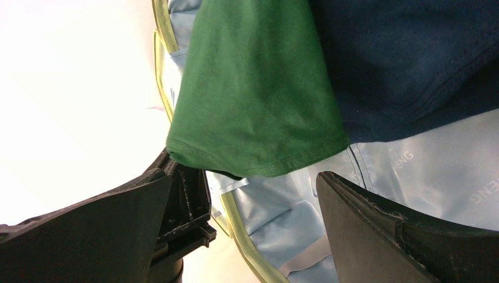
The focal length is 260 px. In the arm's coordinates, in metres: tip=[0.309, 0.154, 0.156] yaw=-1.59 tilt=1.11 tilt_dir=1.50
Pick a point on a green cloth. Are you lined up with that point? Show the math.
Green cloth: at (257, 125)
Going straight down, the gripper lands at: (308, 145)
Gap right in the picture ≈ -0.030 m
Gap up in the picture ≈ 0.001 m
Picture right, in the arm's axes = (cos(yaw), sin(yaw)) = (cos(-1.59), sin(-1.59)) = (-0.019, -1.000)
Picture up, in the arm's axes = (-sin(yaw), cos(yaw)) = (1.000, -0.019)
Move = gap right · picture right + gap up · picture up = -0.030 · (-0.019, -1.000) + 0.001 · (1.000, -0.019) = (0.002, 0.030) m
Target = tip + move = (0.309, 0.154) + (0.002, 0.030) = (0.311, 0.184) m
Length of the move = √(0.002² + 0.030²) = 0.030 m
Lined up (within 0.02 m)? 0.030 ≥ 0.02, so no
